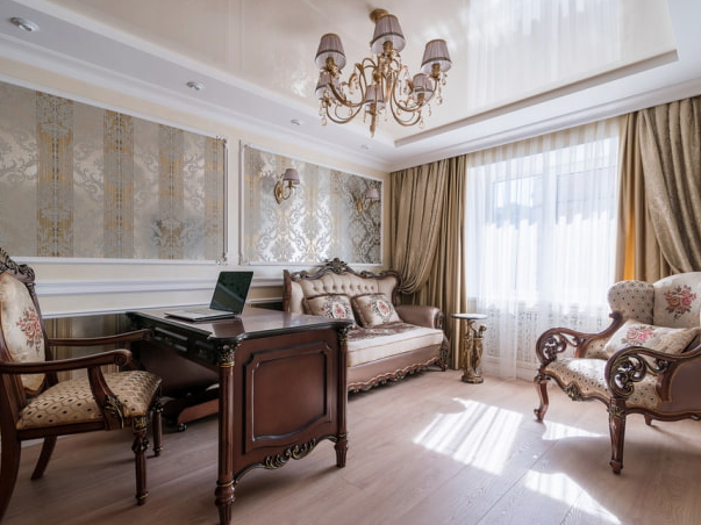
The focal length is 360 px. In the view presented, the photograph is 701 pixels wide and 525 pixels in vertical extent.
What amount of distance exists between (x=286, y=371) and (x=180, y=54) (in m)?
2.27

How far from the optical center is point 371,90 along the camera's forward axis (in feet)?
7.93

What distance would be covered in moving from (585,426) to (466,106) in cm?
281

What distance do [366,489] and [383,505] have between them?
0.14m

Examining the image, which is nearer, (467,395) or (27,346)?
(27,346)

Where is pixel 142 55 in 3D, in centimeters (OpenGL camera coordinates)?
(-137, 137, -237)

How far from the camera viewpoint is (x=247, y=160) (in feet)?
11.2

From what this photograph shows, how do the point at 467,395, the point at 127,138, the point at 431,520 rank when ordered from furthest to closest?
the point at 467,395, the point at 127,138, the point at 431,520

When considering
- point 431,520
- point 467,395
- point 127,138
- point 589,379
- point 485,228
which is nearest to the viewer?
point 431,520

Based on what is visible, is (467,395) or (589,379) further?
(467,395)

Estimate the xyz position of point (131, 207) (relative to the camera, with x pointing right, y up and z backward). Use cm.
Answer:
(-166, 42, -272)

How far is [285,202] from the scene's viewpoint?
12.1 feet

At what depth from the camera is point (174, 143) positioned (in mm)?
2943

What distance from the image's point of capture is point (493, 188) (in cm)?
399

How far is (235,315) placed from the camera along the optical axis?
2202 millimetres

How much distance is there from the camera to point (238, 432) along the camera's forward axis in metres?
1.63

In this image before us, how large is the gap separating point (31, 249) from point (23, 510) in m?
1.51

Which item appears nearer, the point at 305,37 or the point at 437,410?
the point at 305,37

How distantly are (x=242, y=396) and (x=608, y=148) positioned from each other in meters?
3.64

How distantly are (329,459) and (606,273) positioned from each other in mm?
2834

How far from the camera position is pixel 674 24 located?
2088mm

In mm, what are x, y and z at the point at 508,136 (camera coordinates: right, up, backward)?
(1644, 1312, -3744)

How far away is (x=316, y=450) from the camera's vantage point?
2219 mm
